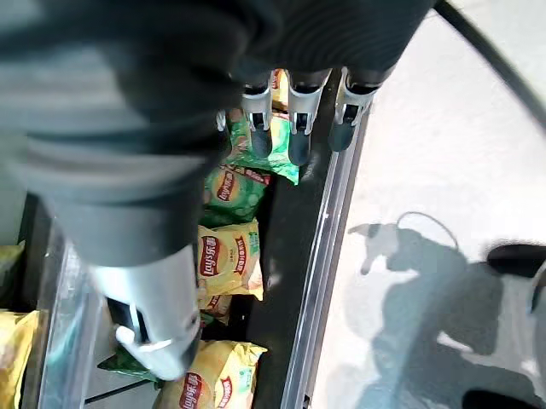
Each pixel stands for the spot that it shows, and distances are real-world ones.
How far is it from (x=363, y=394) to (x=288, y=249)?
58.0 cm

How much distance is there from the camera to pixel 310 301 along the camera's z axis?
0.487 metres

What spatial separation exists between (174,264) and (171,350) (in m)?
0.032

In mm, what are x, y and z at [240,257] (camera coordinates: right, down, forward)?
(-37, 75, 497)

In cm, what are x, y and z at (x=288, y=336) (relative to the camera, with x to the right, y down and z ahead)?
(5.3, 22.1, 49.8)

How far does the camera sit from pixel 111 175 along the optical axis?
0.173ft

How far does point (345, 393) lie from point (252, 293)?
555 millimetres

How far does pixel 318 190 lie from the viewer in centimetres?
49.9

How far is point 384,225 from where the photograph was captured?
842mm

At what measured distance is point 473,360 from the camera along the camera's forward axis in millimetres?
639

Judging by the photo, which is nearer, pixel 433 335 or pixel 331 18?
pixel 331 18

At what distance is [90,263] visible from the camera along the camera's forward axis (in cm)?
6.6

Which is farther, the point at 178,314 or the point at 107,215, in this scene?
the point at 178,314

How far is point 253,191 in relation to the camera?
527 mm

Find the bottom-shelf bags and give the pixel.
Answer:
(229, 260)

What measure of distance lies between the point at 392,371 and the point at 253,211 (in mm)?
618

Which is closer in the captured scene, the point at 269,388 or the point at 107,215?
the point at 107,215

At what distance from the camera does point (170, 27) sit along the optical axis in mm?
43
